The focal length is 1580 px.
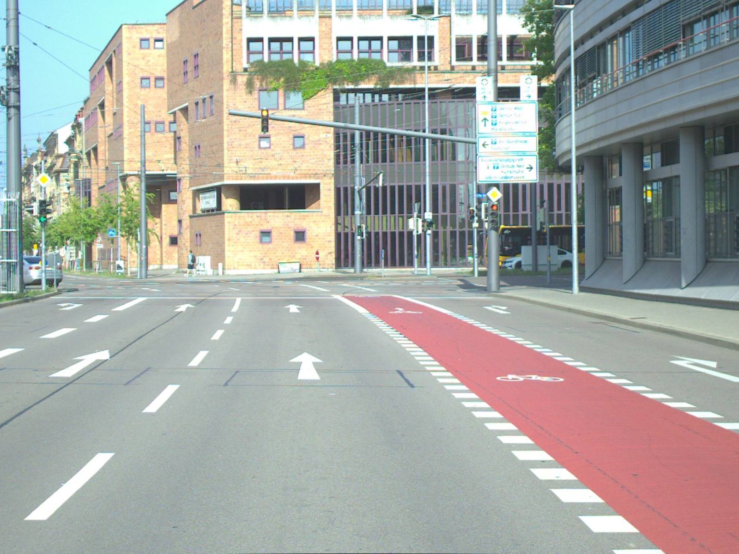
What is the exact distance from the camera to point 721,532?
8.56 m

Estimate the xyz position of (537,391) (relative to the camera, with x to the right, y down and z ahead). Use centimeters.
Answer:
(185, 125, 1739)

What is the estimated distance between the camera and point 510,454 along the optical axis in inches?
466

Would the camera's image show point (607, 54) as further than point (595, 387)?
Yes

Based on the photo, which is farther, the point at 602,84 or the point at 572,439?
the point at 602,84

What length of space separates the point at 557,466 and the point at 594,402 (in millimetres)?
4968

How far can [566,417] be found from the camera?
14.6 meters

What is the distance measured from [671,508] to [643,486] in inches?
43.2

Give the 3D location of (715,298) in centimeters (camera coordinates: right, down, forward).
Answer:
(809, 49, 3709)

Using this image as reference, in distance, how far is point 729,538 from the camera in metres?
8.46

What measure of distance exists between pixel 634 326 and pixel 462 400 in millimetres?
16281

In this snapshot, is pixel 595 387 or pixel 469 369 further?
pixel 469 369

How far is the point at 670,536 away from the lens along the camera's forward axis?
8.58m

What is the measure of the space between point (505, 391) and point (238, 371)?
3916 mm

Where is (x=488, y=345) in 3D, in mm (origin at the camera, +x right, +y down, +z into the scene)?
(1960, 1112, 26074)

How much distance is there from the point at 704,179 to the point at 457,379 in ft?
69.6

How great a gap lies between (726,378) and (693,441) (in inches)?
277

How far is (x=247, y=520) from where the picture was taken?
883 centimetres

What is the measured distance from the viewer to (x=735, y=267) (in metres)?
37.6

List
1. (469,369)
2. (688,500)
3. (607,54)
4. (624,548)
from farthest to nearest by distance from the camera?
1. (607,54)
2. (469,369)
3. (688,500)
4. (624,548)

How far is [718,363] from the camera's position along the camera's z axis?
22265 mm

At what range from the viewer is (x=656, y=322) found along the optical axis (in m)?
31.8

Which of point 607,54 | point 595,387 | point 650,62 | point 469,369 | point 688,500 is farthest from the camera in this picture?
point 607,54
